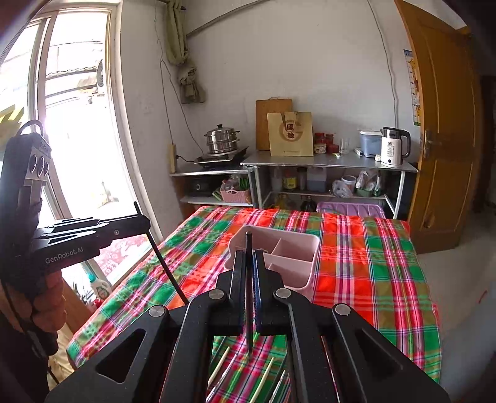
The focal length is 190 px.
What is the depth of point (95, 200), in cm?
273.9
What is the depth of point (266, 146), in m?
1.538
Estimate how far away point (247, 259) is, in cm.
11.4
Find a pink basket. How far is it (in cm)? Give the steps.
Pixel: (231, 196)
Edge pixels: (222, 197), (251, 196)
Span in pixels = sqrt((251 - 222)**2 + (197 - 196)**2) = 29 px
Physical span ~ 22.3 cm
Depth = focal length * physical span / span in pixels = 190 * 22.3 / 29 = 146.1 cm
